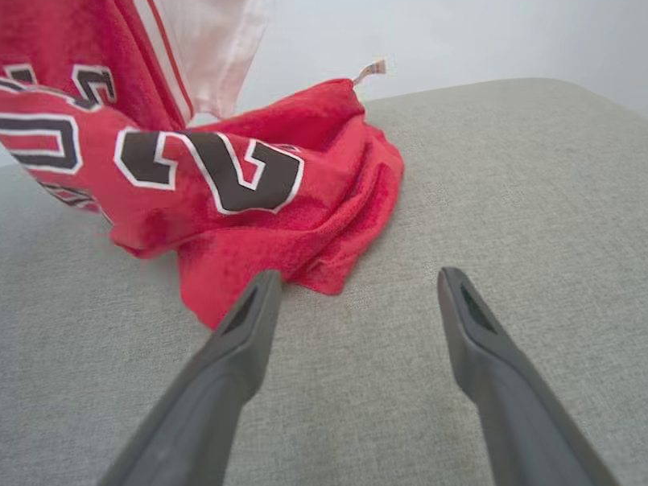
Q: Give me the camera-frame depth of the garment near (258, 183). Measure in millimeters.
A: 207
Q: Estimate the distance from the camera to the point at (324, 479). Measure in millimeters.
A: 149
